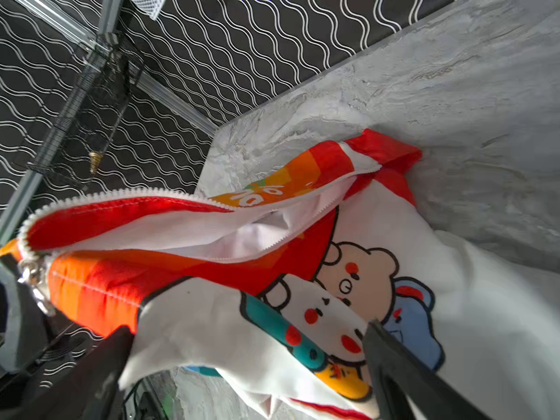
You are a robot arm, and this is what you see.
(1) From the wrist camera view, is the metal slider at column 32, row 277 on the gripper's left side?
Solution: Yes
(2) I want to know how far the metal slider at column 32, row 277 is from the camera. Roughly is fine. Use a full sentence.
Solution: The distance between the lens and the metal slider at column 32, row 277 is 0.12 meters.
